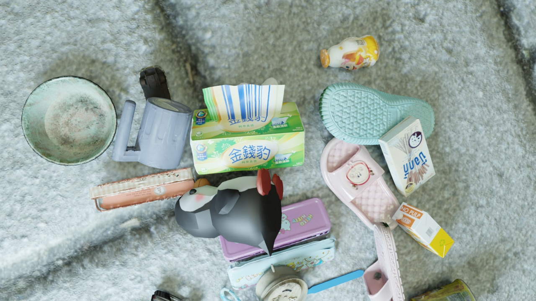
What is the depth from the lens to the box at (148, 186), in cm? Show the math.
Opposite edges: (90, 199), (193, 178)
Real size across the line of sight ≈ 19.0 cm
Size in the image = sqrt((193 - 90)^2 + (199 - 178)^2) = 105 px
Focal length ≈ 380 px
Distance = focal length * real size / size in the image = 380 * 19.0 / 105 = 68.8 cm
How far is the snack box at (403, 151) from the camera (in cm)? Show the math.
Opposite edges: (396, 124), (419, 186)
Real size across the line of sight ≈ 12.9 cm
Size in the image = sqrt((419 - 396)^2 + (186 - 124)^2) = 66 px
Distance = focal length * real size / size in the image = 380 * 12.9 / 66 = 74.3 cm
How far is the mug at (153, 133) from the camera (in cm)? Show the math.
Opposite edges: (162, 97), (148, 166)
Real size across the line of sight ≈ 12.0 cm
Size in the image = sqrt((162 - 148)^2 + (166 - 97)^2) = 70 px
Distance = focal length * real size / size in the image = 380 * 12.0 / 70 = 65.1 cm
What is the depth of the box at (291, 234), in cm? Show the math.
Opposite edges: (225, 259), (331, 225)
Real size across the line of sight ≈ 21.2 cm
Size in the image = sqrt((331 - 225)^2 + (259 - 225)^2) = 111 px
Distance = focal length * real size / size in the image = 380 * 21.2 / 111 = 72.6 cm
